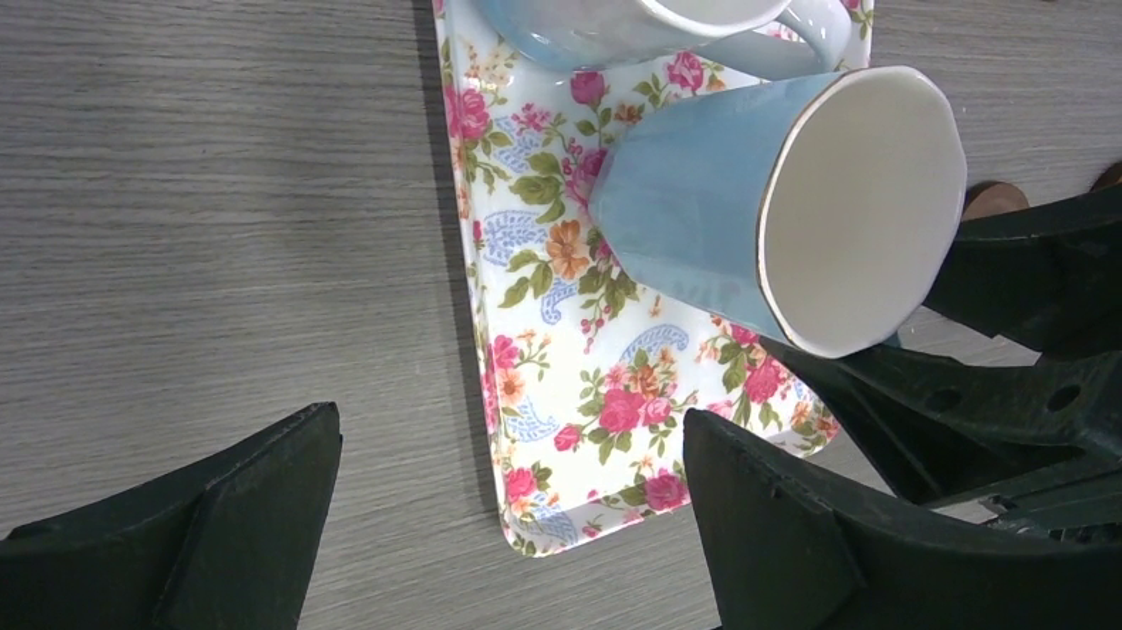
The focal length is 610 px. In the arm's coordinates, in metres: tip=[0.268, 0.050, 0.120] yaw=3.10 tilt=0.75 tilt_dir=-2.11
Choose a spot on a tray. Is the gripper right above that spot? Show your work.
Tray: at (605, 358)
Spot straight below the gripper: (401, 331)
Gap right in the picture: about 0.096 m
Gap up in the picture: about -0.021 m
Picture right, in the arm's axes = (cos(yaw), sin(yaw)) = (cos(3.10), sin(3.10)) = (-0.999, 0.042)
Picture up, in the arm's axes = (-sin(yaw), cos(yaw)) = (-0.042, -0.999)
Move = gap right * picture right + gap up * picture up = 0.096 * (-0.999, 0.042) + (-0.021) * (-0.042, -0.999) = (-0.095, 0.025) m
New position = tip + move = (0.268, 0.050) + (-0.095, 0.025) = (0.173, 0.075) m
Length of the move = sqrt((-0.095)^2 + 0.025^2) = 0.098 m
Lined up (within 0.02 m)? 0.098 >= 0.02, so no
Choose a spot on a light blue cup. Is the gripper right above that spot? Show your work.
Light blue cup: at (752, 190)
Spot straight below the gripper: (401, 331)
Gap right in the picture: about 0.069 m
Gap up in the picture: about 0.054 m
Picture right, in the arm's axes = (cos(yaw), sin(yaw)) = (cos(3.10), sin(3.10)) = (-0.999, 0.042)
Picture up, in the arm's axes = (-sin(yaw), cos(yaw)) = (-0.042, -0.999)
Move = gap right * picture right + gap up * picture up = 0.069 * (-0.999, 0.042) + 0.054 * (-0.042, -0.999) = (-0.071, -0.051) m
New position = tip + move = (0.268, 0.050) + (-0.071, -0.051) = (0.197, -0.001) m
Length of the move = sqrt((-0.071)^2 + (-0.051)^2) = 0.087 m
Lined up (within 0.02 m)? 0.087 >= 0.02, so no
